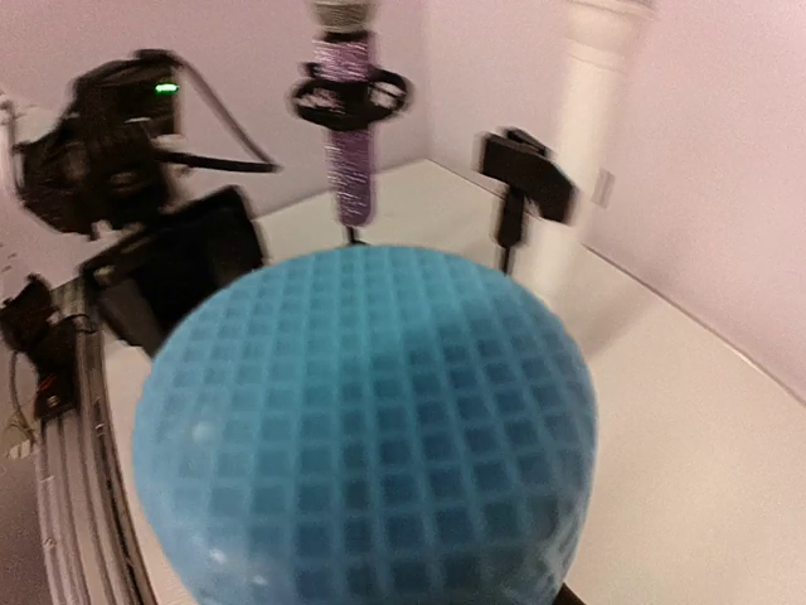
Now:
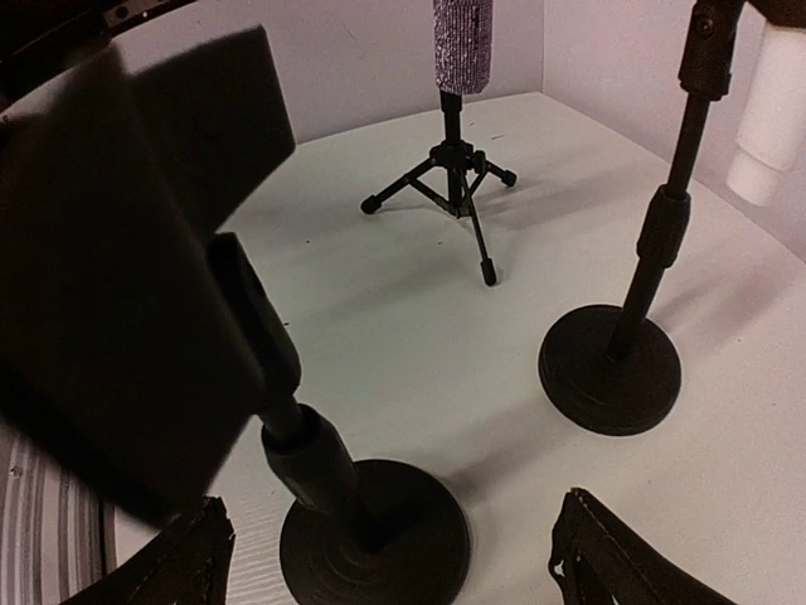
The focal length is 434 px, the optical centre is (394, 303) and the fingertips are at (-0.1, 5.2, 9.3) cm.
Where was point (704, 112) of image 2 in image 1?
[514, 256]
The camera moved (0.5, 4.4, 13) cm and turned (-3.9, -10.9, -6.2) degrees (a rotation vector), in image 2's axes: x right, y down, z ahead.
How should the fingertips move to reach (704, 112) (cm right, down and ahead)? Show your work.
Same point in image 1: (514, 256)
Lens distortion: too large to triangulate
Estimated depth ≈ 14.7 cm
Right of the camera ≈ 13.9 cm
Down from the camera ≈ -8.5 cm
Offset = (right, down, depth) − fingertips = (13.9, -8.5, 14.7) − (-0.1, 5.2, 9.3) = (14.0, -13.7, 5.4) cm
Is that point where the fingertips would close? no
